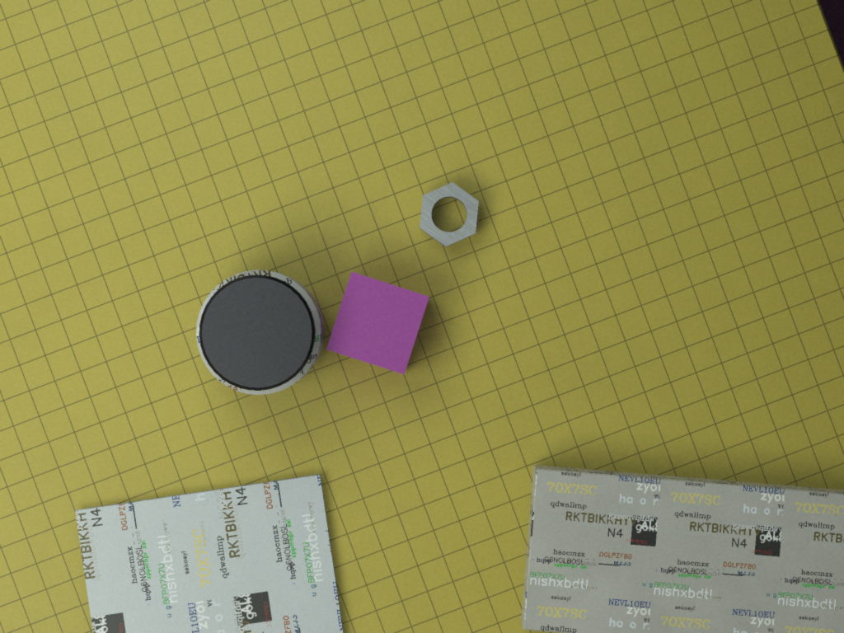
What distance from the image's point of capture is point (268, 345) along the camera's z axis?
1932 millimetres

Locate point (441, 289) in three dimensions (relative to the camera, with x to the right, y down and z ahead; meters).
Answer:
(0.013, -0.019, 2.026)

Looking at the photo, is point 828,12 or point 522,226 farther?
point 828,12

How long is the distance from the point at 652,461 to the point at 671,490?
0.051 metres

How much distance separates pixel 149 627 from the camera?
2.017 m

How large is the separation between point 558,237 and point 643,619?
26.9 cm

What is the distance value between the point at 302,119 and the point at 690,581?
1.356 ft

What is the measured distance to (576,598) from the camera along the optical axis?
1.980m

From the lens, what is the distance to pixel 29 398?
2.027 metres

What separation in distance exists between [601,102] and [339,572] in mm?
372

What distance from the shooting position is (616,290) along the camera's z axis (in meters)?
2.026

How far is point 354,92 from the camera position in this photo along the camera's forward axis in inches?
79.74

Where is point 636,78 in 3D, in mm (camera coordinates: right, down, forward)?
(148, -164, 2025)

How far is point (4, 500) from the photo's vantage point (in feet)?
6.650

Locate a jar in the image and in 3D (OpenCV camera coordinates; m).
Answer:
(260, 332), at (-0.107, 0.011, 1.932)

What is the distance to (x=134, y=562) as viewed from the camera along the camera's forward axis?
201.7cm

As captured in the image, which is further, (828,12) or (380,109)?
(828,12)
